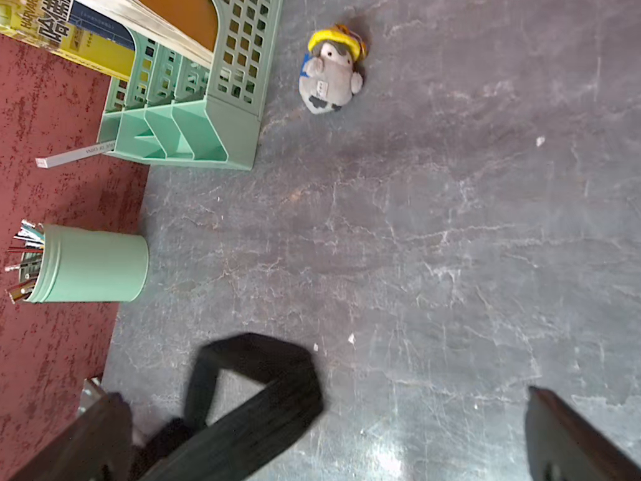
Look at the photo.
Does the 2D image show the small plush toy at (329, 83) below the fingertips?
no
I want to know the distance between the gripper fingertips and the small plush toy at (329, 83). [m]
0.373 m
